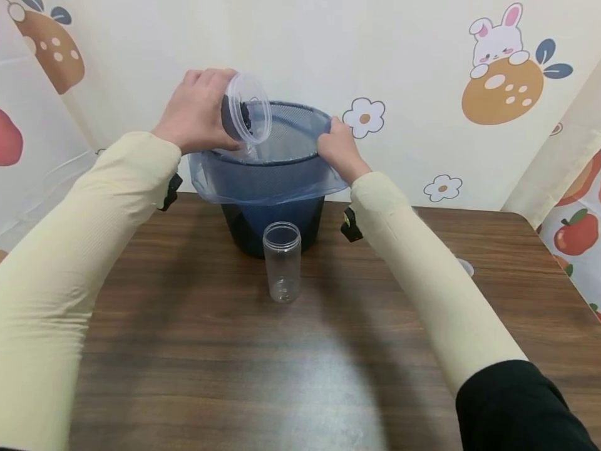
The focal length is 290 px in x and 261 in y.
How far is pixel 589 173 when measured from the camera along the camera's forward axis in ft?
1.844

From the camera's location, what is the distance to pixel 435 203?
731mm

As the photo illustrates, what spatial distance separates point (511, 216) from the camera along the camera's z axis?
700mm

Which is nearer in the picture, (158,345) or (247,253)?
(158,345)

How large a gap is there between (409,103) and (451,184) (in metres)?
0.258

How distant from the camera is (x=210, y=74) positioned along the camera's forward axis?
0.372 metres

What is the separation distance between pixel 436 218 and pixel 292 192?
1.427 feet

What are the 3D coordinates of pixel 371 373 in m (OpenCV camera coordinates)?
(0.108, 0.249, 0.435)

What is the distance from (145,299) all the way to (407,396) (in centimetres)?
45.6

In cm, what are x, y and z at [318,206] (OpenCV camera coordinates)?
(3.9, -4.3, 59.7)

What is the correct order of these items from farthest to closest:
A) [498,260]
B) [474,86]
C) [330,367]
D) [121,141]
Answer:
[498,260]
[474,86]
[330,367]
[121,141]

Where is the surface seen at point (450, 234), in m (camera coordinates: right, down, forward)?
(0.349, 0.022, 0.651)

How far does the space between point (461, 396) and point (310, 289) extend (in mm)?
354

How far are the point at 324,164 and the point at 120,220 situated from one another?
0.284 m

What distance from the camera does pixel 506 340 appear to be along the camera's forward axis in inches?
8.84

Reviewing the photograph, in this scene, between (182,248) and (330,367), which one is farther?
(182,248)

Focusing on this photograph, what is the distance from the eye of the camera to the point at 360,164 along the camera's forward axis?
0.371 metres

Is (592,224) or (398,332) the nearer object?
(398,332)

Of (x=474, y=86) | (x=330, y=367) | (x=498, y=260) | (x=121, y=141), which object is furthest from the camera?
(x=498, y=260)

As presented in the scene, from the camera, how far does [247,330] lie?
1.592ft

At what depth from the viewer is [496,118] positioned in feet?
1.807

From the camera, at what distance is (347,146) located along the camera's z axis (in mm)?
385

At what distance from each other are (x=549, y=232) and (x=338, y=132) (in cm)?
62.7
